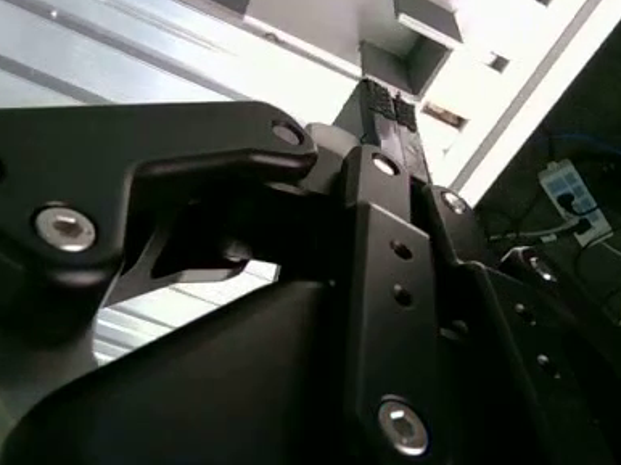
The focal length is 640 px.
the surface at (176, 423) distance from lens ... 6.6 centimeters.
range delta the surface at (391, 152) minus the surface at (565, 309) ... 2.4 centimeters.
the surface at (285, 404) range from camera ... 7.5 centimeters.
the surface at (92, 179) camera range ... 8.5 centimeters.
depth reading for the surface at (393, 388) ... 7.4 centimeters.
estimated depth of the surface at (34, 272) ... 7.0 centimeters.
